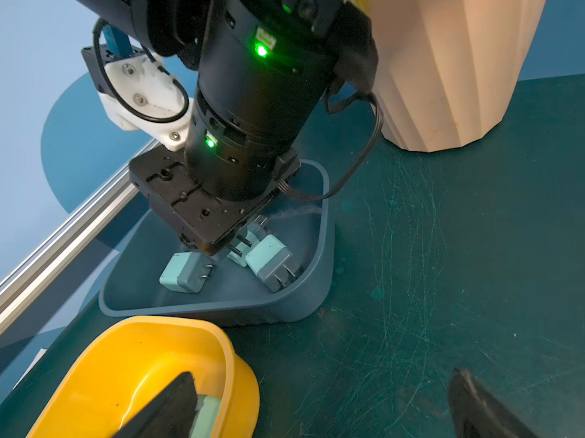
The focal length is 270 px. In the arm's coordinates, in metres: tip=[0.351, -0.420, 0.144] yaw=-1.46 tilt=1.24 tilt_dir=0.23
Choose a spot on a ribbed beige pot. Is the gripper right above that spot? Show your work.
Ribbed beige pot: at (443, 60)
Going straight down, the gripper lands at: (382, 425)
Offset right in the image ≈ 0.103 m
Offset up in the image ≈ 0.219 m
Image right, in the arm's axes = (cos(yaw), sin(yaw)) = (cos(-1.46), sin(-1.46)) = (0.111, -0.994)
Image up, in the arm's axes = (-sin(yaw), cos(yaw)) = (0.994, 0.111)
Move = offset right * image right + offset up * image up = 0.103 * (0.111, -0.994) + 0.219 * (0.994, 0.111) = (0.229, -0.078) m
New position = tip + move = (0.351, -0.420) + (0.229, -0.078) = (0.580, -0.498) m
Distance to move = sqrt(0.229^2 + (-0.078)^2) = 0.242 m
Lined up (within 0.02 m)? 0.242 >= 0.02, so no
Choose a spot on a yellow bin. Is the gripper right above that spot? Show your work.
Yellow bin: at (138, 335)
Going straight down, the gripper lands at: (382, 425)
Offset right in the image ≈ -0.188 m
Offset up in the image ≈ 0.059 m
Image right, in the arm's axes = (cos(yaw), sin(yaw)) = (cos(-1.46), sin(-1.46)) = (0.111, -0.994)
Image up, in the arm's axes = (-sin(yaw), cos(yaw)) = (0.994, 0.111)
Move = offset right * image right + offset up * image up = -0.188 * (0.111, -0.994) + 0.059 * (0.994, 0.111) = (0.038, 0.193) m
New position = tip + move = (0.351, -0.420) + (0.038, 0.193) = (0.389, -0.227) m
Distance to move = sqrt(0.038^2 + 0.193^2) = 0.197 m
Lined up (within 0.02 m)? 0.197 >= 0.02, so no
